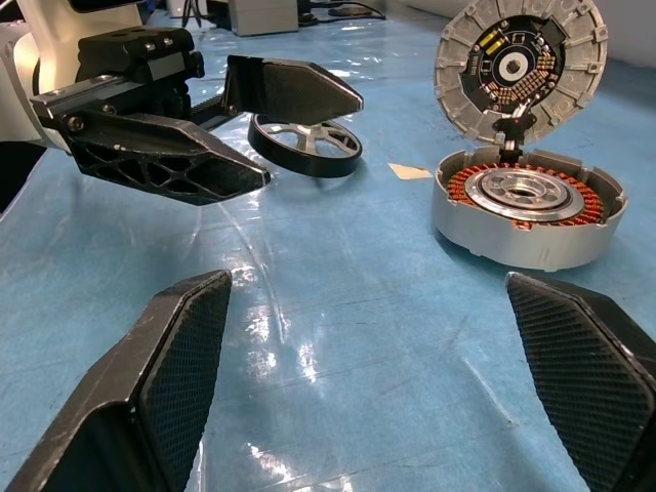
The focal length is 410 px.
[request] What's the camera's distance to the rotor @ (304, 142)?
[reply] 0.273m
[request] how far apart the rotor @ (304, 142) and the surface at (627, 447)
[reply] 0.242m
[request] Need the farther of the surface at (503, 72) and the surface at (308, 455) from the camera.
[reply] The surface at (503, 72)
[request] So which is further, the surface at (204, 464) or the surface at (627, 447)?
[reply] The surface at (204, 464)
